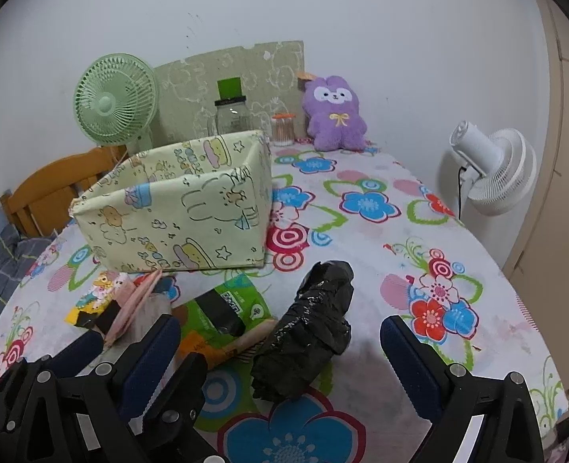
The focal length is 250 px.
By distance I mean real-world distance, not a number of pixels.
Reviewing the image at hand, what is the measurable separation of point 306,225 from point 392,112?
0.54 meters

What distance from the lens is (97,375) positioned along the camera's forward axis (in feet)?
0.19

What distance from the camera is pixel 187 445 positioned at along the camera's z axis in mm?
56

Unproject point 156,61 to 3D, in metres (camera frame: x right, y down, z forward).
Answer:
(-0.349, -0.479, 0.489)

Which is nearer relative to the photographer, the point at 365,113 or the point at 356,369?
the point at 356,369

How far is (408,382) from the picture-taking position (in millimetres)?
74

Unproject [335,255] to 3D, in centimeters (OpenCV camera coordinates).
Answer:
(4.9, 2.3, 23.2)

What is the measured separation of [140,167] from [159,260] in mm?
169

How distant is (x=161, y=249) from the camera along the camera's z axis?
0.21m

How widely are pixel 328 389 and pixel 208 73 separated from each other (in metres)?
0.70

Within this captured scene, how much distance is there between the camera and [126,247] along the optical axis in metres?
0.21

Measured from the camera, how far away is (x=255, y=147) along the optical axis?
22.4cm

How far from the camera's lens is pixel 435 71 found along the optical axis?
1.669 ft

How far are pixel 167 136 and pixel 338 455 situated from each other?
760mm

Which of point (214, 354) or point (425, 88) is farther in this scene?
point (425, 88)

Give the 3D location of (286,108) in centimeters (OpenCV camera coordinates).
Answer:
(0.5, -32.9, 60.0)

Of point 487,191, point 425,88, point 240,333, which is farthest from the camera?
point 425,88

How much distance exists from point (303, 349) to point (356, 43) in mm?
698

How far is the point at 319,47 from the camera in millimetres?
502

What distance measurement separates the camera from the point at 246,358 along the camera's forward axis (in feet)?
0.49

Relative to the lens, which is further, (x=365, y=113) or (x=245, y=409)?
(x=365, y=113)

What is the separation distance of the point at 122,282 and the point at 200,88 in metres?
0.57

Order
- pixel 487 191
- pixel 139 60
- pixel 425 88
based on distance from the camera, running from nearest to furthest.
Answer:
1. pixel 139 60
2. pixel 487 191
3. pixel 425 88
